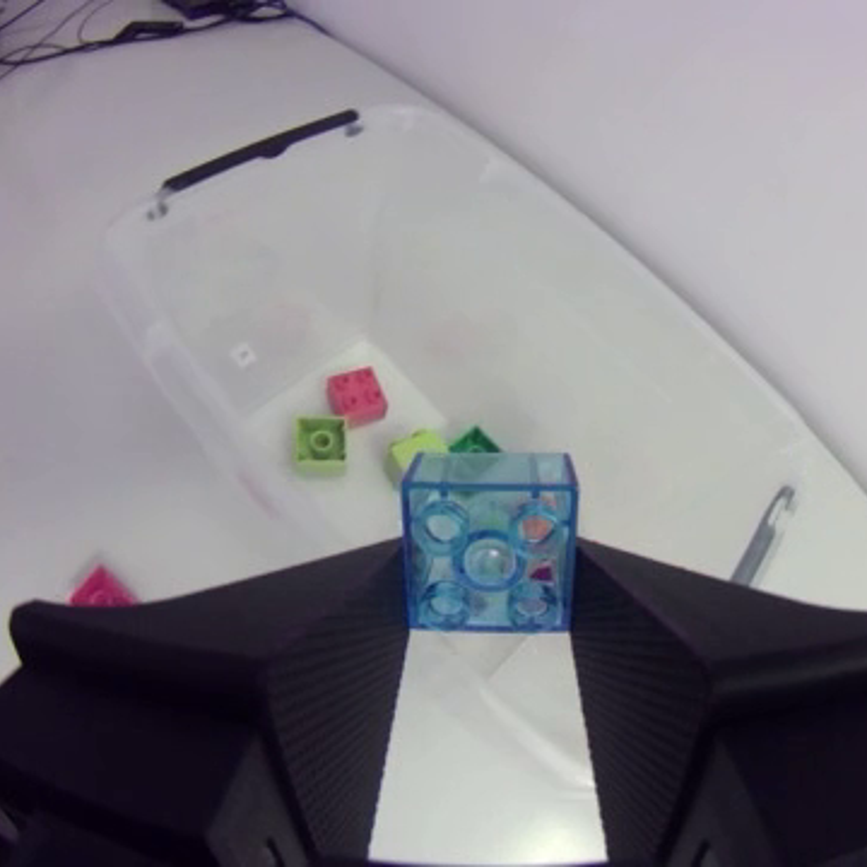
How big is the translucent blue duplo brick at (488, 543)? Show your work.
Actual size ≈ 3.3 cm
Endpoints: (488, 453), (488, 632)
Size in the image = 632 - 453 = 179 px
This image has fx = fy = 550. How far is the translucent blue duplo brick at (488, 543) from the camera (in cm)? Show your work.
Distance from the camera = focal length * actual size / size in the image = 550 * 3.3 / 179 = 10.1 cm
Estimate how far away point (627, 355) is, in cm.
26.5
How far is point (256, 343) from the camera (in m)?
0.297
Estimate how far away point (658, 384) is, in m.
0.262
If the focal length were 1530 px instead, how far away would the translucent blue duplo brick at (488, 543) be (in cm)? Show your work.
Distance from the camera = focal length * actual size / size in the image = 1530 * 3.3 / 179 = 28.2 cm
